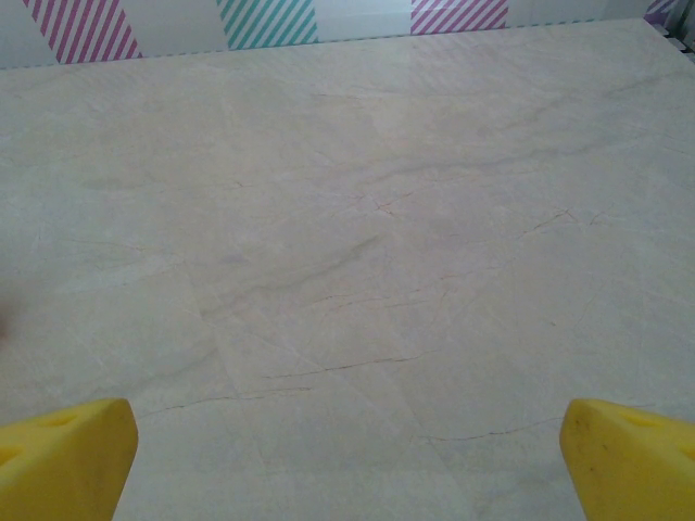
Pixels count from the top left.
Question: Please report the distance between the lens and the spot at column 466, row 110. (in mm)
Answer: About 294 mm.

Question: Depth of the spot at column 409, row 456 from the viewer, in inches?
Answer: About 6.0 in.

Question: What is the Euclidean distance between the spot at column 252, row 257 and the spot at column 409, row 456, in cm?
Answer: About 12.2 cm.

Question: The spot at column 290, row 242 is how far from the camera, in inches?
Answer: About 8.9 in.

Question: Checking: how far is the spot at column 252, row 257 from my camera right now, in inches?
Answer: About 8.7 in.

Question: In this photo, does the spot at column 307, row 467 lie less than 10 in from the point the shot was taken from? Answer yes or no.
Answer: Yes.

